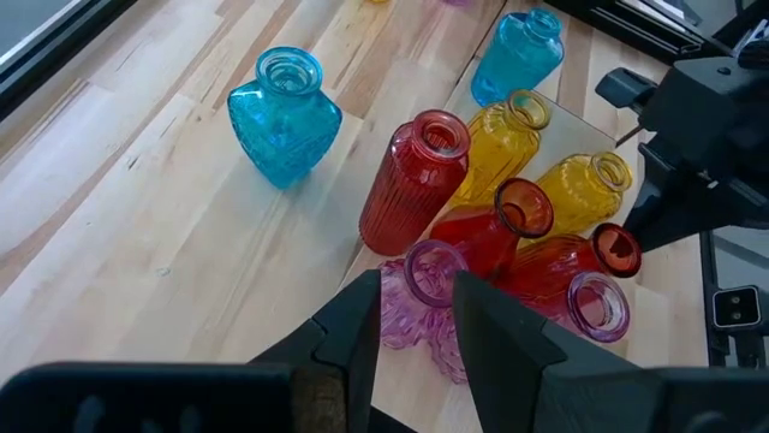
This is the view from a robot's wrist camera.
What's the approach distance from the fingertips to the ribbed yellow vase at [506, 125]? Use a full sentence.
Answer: The remaining forward travel before the fingers are even with the ribbed yellow vase at [506, 125] is 7.9 in.
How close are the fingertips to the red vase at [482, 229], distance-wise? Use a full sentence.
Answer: The red vase at [482, 229] is located 6.9 in from the end effector's fingertips.
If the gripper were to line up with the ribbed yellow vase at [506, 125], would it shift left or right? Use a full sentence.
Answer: To center on the ribbed yellow vase at [506, 125], the arm must translate right.
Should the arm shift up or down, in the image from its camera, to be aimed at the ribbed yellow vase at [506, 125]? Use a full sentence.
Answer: In the wrist camera image, pointing straight at the ribbed yellow vase at [506, 125] requires the gripper to move up.
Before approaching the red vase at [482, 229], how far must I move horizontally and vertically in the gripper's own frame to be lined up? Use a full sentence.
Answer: To line the gripper up with the red vase at [482, 229] in its own frame, it should move 2.2 in right and 1.7 in down.
